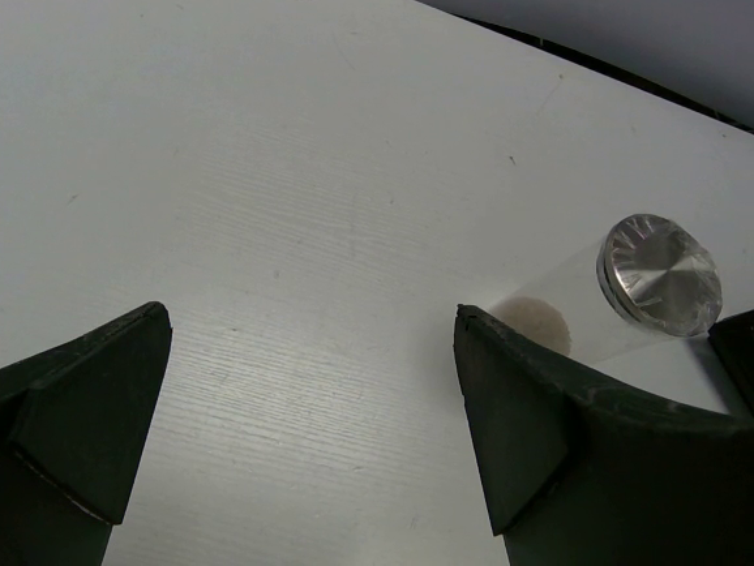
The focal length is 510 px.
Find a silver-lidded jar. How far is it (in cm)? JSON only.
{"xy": [643, 286], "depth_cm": 25.6}
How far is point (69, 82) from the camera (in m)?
0.400
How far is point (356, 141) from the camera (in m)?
0.445
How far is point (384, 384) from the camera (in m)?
0.362
